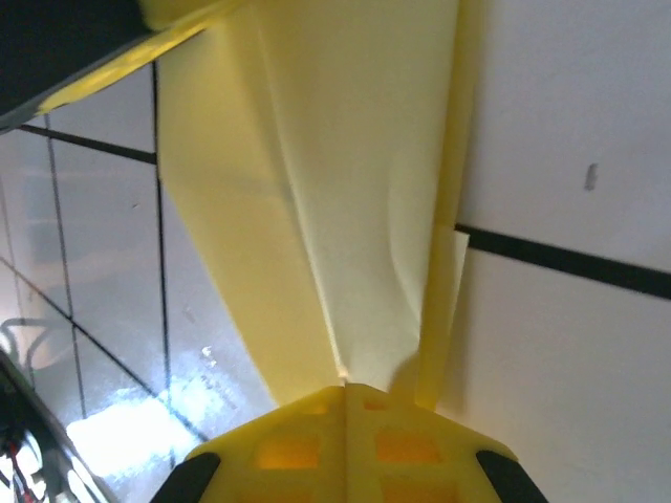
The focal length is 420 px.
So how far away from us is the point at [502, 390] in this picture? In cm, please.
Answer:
Somewhere near 7.7 cm.
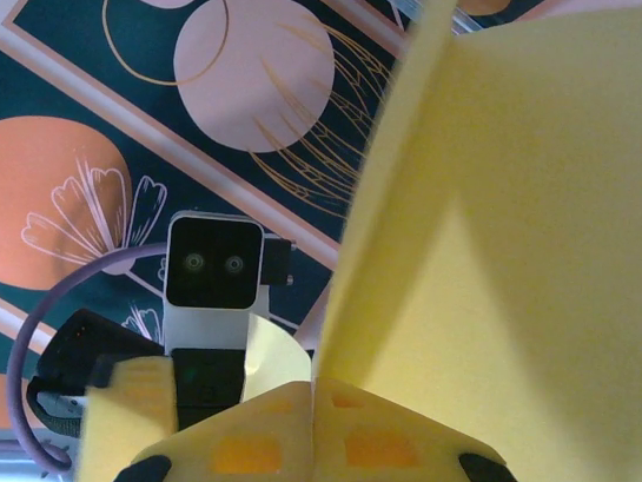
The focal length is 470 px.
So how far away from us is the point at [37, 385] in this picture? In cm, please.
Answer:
Somewhere near 24.4 cm.
